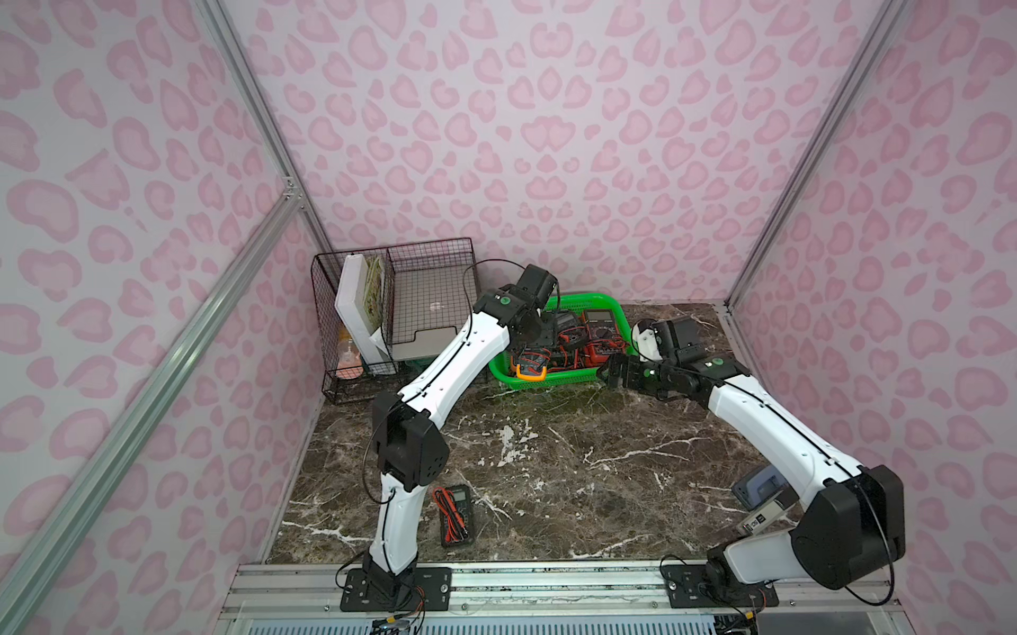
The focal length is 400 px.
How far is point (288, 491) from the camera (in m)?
0.92
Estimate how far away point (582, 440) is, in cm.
94.8
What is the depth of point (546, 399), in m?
1.02
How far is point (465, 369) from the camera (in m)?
0.55
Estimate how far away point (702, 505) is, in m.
0.85
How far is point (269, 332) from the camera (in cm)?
88.6
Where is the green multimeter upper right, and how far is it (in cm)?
(572, 334), 97.7 cm
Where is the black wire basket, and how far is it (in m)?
(374, 308), 0.976 m
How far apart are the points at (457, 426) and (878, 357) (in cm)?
90.1
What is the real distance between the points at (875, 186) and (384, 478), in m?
1.04
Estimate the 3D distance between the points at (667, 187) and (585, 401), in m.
0.57
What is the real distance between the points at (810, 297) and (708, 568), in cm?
67.6
